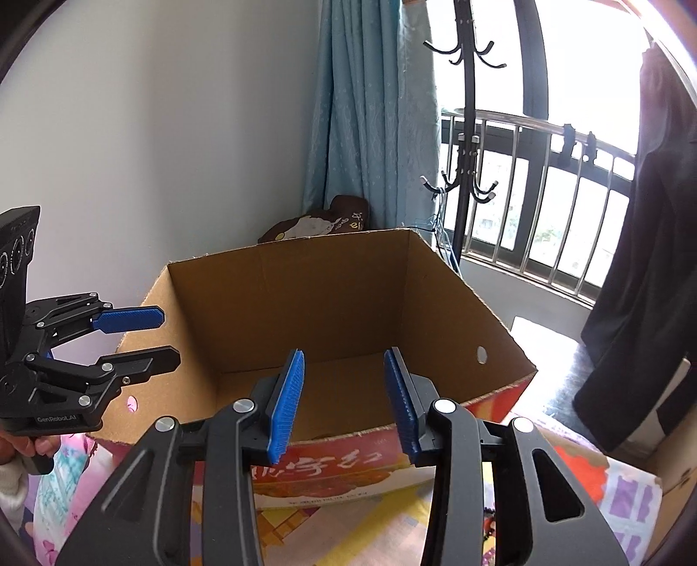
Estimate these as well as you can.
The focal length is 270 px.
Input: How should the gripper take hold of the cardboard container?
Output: Pinch a side wall gently, without crushing it.
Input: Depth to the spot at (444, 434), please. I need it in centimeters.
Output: 6.6 cm
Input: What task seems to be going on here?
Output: Handling an open cardboard box with grippers.
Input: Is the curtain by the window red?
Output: No, the curtain is light blue.
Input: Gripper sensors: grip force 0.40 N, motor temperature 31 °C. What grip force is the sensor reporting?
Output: 0.40 N
